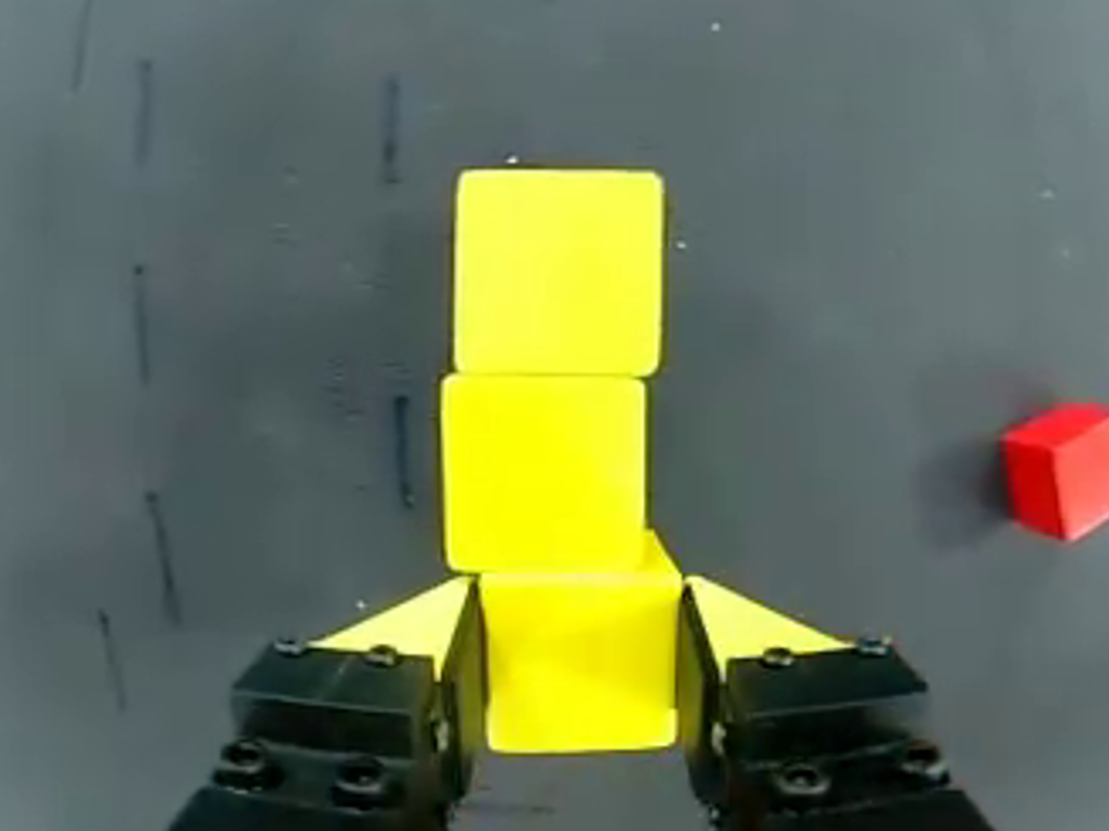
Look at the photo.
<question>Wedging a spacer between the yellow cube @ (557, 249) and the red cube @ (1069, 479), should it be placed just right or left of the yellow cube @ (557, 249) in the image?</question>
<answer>right</answer>
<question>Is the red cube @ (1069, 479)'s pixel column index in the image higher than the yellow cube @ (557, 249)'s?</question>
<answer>yes</answer>
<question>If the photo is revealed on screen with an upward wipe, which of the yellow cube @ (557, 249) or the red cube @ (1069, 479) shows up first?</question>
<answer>the red cube</answer>
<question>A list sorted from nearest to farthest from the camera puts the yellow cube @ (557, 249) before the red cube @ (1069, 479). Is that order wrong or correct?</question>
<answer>correct</answer>
